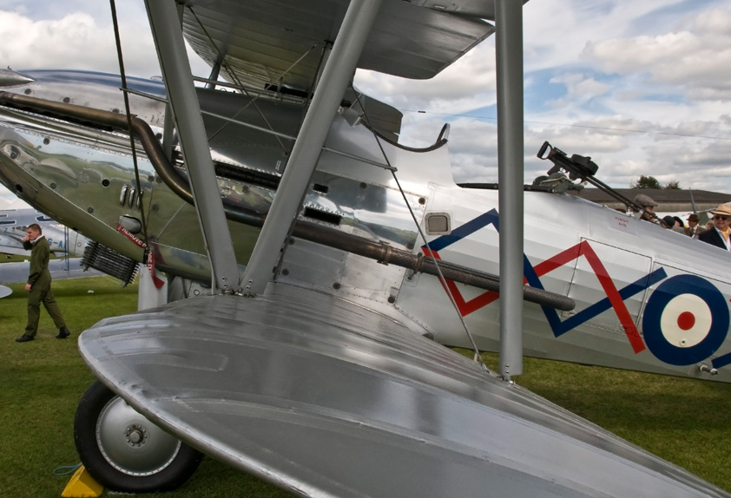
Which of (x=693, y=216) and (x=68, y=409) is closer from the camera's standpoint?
(x=68, y=409)

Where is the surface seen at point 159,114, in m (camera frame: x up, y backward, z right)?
(1.00, -4.34, -1.53)

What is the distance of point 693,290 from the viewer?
4496mm

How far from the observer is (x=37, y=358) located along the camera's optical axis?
654 centimetres

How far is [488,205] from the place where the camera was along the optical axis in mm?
4361

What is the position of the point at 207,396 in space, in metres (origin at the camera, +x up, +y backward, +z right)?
(-0.23, -0.94, -0.25)

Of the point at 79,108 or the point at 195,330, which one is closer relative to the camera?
the point at 195,330

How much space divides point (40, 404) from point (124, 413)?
2.01 meters

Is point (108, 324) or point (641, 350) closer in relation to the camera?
point (108, 324)

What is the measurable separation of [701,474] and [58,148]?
16.5 feet

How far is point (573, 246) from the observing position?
440 cm

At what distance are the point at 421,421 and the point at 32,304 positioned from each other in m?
7.97

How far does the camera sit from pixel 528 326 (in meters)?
4.42

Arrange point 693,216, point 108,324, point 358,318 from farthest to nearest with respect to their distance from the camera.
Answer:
point 693,216, point 358,318, point 108,324

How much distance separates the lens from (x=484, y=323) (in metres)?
4.34

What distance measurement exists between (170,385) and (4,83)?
422 cm

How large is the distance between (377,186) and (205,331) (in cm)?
289

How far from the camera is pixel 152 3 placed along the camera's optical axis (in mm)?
2192

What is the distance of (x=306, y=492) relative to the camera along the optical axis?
740 millimetres

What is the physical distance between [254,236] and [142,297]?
102 centimetres

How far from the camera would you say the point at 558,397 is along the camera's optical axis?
6.34 m

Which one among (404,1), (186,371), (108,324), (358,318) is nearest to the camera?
(186,371)

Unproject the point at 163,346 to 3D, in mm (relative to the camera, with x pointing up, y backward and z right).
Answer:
(-204, -1232, -421)
